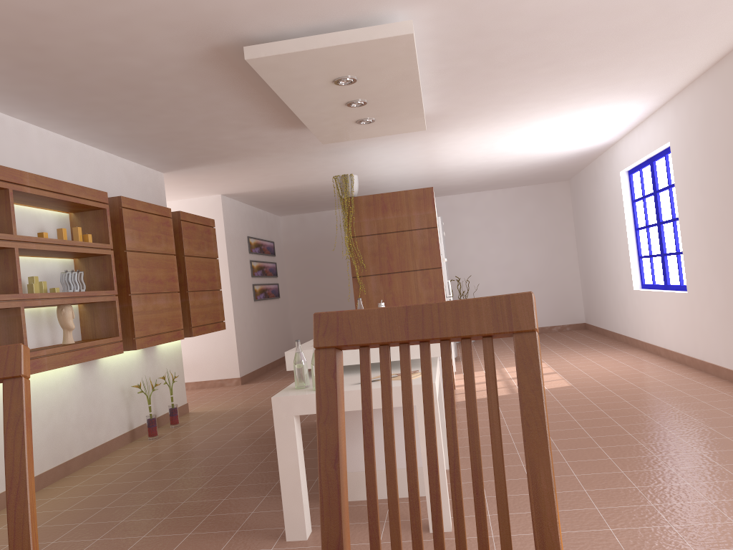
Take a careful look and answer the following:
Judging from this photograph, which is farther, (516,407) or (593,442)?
(516,407)

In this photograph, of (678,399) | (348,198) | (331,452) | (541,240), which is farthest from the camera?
(541,240)

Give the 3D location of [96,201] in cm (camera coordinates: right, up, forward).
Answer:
(-194, 53, 458)

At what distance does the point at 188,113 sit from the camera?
4.66 meters

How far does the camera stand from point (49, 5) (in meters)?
2.84

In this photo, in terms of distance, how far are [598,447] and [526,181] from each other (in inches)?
277

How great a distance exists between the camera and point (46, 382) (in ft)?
14.3

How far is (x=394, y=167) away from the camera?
7.74m

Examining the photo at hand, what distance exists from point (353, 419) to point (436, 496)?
243cm

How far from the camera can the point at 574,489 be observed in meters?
3.10

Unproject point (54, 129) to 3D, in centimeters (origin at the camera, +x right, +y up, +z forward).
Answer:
(-231, 107, 470)

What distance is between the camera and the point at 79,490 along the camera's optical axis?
13.3ft

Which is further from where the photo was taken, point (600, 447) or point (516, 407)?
point (516, 407)

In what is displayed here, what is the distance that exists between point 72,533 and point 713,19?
470 cm

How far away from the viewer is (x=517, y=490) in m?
3.18

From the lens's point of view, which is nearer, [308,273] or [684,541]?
[684,541]

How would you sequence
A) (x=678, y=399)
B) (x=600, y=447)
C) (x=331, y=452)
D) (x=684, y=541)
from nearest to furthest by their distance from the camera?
(x=331, y=452), (x=684, y=541), (x=600, y=447), (x=678, y=399)

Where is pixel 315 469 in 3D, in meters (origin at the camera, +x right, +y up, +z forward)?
(-0.32, -1.21, 3.94)

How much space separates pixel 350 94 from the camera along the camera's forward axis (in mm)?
4174

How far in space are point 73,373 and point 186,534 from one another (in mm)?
2134

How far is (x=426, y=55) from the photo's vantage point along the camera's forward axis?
157 inches

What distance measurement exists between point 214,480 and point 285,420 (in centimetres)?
140

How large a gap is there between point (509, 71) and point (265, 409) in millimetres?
3851
